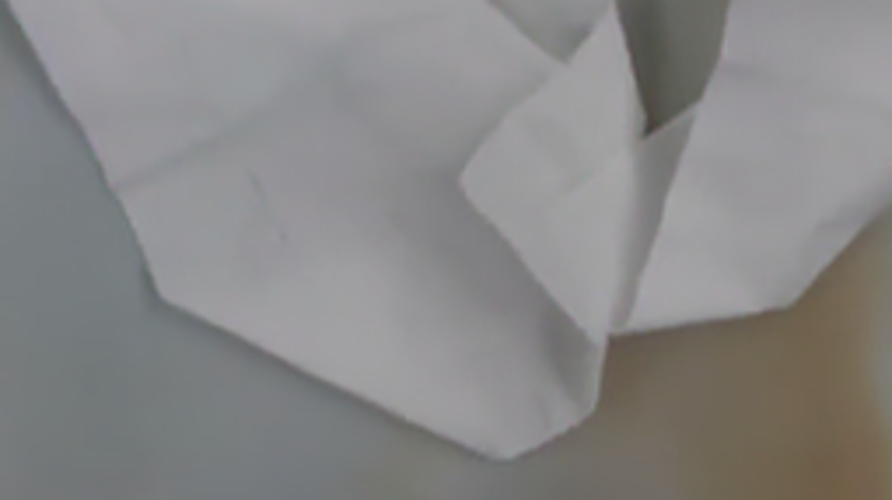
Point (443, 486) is 0.0 cm above the work surface.
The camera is 34.0 cm above the work surface.
